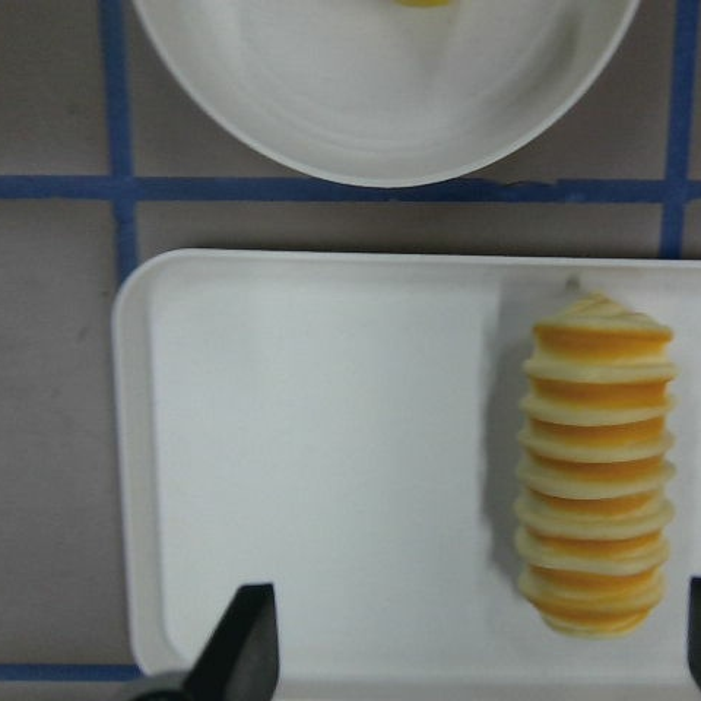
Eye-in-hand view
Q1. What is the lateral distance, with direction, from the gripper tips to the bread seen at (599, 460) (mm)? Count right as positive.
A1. 56

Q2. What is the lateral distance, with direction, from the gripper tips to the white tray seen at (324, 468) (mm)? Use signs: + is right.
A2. -61

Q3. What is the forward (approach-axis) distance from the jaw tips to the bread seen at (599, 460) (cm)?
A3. 11.1

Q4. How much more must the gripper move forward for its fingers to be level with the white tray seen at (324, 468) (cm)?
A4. 15.9

